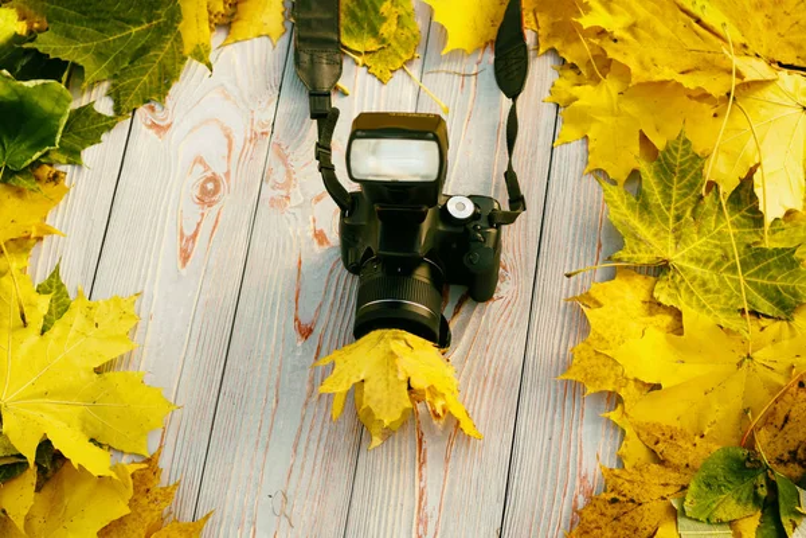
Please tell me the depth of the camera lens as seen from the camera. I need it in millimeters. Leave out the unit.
1045
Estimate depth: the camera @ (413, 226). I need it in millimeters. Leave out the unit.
1020
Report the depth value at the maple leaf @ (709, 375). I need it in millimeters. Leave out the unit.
1059
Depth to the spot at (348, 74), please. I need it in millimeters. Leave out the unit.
1215
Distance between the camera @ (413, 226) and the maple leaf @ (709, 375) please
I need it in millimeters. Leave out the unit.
281
